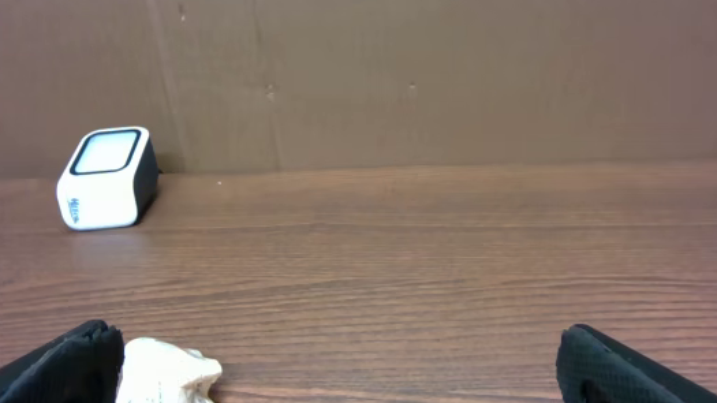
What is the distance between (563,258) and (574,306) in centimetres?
6.5

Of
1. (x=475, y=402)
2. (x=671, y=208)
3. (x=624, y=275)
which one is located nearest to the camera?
(x=475, y=402)

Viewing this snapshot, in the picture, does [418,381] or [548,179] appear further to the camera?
[548,179]

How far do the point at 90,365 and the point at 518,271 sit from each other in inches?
14.77

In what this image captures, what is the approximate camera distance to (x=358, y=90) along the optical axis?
58.4cm

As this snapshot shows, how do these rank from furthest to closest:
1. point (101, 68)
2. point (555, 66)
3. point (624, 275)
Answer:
point (101, 68) > point (555, 66) > point (624, 275)

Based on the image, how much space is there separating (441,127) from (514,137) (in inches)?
3.87

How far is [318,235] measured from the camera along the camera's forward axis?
0.479m

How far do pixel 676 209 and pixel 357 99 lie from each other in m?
0.388

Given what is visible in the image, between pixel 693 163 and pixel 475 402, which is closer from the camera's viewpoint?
pixel 475 402

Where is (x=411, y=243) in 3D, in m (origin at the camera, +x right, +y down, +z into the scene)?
(0.054, 0.043, 0.454)

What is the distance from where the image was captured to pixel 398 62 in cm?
56.4

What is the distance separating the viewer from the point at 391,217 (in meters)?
0.502

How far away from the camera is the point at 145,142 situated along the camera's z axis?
54.8 cm

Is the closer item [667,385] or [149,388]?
[667,385]

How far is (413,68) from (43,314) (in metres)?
0.479

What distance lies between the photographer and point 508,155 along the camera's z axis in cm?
61.1

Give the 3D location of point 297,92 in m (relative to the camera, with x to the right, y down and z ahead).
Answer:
(-0.083, -0.148, 0.591)

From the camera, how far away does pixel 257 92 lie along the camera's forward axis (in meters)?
0.595

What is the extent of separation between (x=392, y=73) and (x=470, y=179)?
17.1cm

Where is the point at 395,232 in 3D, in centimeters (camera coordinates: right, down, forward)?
(3.9, 3.3, 47.5)

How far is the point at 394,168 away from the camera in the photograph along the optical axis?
24.41 inches

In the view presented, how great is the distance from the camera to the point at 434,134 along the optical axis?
605 mm
